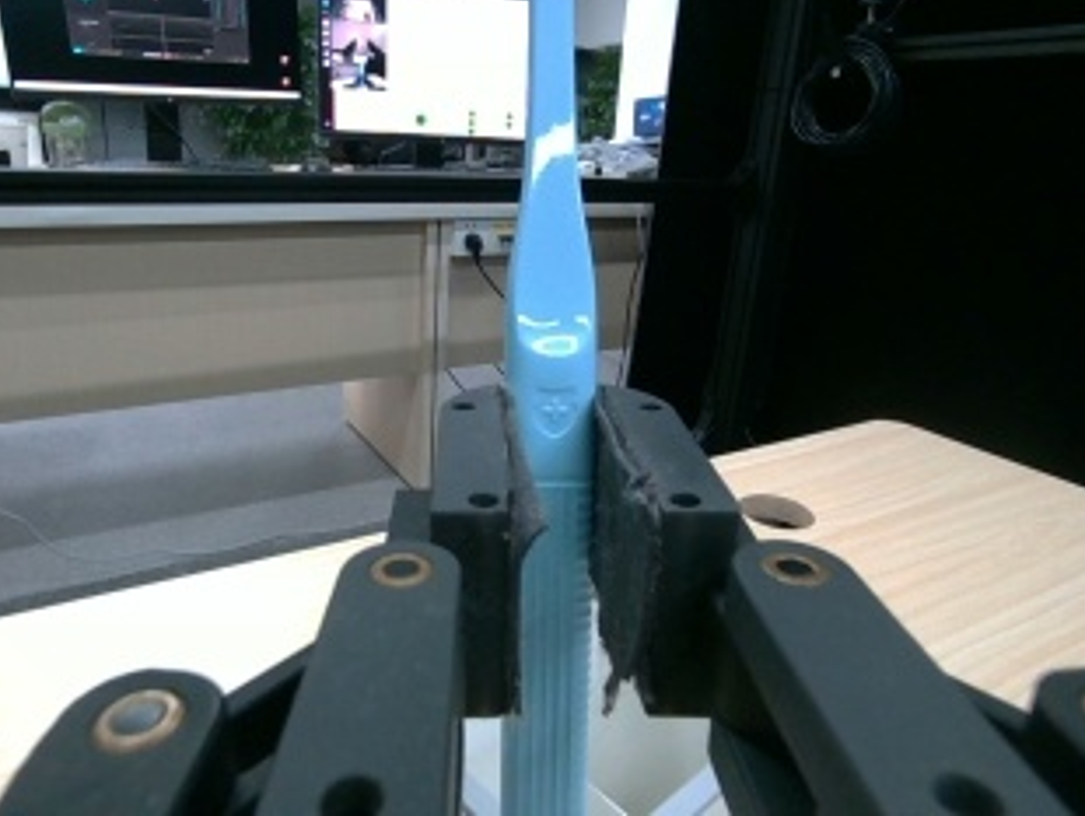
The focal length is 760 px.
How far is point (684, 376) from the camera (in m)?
1.529
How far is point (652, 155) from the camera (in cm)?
209.8
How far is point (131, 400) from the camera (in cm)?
140.2
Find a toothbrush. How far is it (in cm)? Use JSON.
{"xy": [558, 649], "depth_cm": 9.9}
